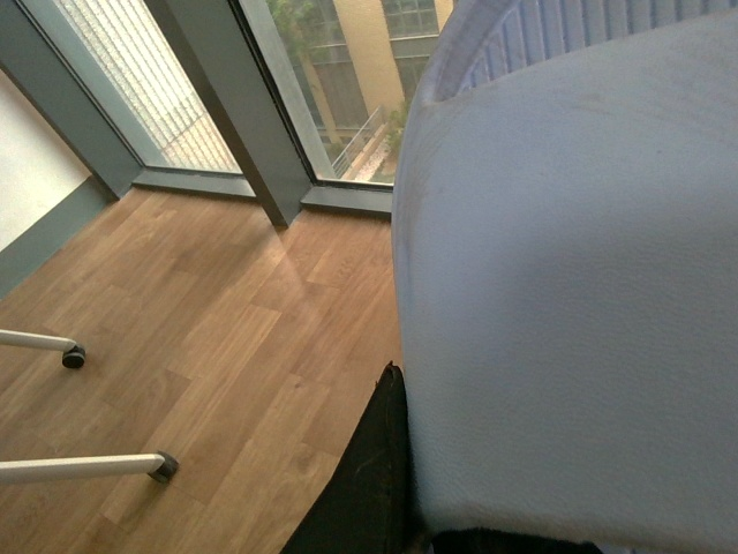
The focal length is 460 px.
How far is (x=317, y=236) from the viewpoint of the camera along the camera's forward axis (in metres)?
1.23

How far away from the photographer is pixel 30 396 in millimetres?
1132

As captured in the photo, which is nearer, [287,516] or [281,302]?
[287,516]

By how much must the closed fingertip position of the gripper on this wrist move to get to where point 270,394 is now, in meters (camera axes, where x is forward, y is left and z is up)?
(0.835, 0.209, -0.203)

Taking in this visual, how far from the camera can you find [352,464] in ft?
0.22

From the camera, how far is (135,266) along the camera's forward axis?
4.560 ft

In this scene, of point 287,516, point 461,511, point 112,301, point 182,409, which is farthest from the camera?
point 112,301

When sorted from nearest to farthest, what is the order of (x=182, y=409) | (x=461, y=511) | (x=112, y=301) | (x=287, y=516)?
1. (x=461, y=511)
2. (x=287, y=516)
3. (x=182, y=409)
4. (x=112, y=301)

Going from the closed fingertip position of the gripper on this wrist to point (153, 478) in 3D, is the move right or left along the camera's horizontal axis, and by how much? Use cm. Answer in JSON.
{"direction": "left", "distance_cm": 42.2}

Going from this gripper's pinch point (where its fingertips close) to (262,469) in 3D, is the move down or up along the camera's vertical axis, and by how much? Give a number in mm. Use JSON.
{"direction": "down", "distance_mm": 316}

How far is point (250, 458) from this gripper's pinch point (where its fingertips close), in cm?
84.3

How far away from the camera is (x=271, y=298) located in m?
1.12

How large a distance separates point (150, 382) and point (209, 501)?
357 millimetres

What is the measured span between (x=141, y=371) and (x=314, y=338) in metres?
0.44

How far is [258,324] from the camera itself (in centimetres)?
107.6

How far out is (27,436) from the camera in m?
1.05

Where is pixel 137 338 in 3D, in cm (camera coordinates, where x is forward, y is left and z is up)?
(116.4, 58.7, -14.0)

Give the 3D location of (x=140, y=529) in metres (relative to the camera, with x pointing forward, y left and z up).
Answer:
(0.828, 0.415, -0.446)

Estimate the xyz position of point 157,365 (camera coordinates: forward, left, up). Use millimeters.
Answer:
(1084, 500, -193)

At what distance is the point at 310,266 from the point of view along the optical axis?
3.805 ft

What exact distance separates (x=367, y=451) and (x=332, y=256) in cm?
109.9

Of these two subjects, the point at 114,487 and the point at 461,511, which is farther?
the point at 114,487

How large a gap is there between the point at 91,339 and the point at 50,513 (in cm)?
44.2

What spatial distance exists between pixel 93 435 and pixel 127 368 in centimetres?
16.6

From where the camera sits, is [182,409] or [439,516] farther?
[182,409]

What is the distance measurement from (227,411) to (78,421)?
1.272 ft

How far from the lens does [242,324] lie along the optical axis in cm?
109.1
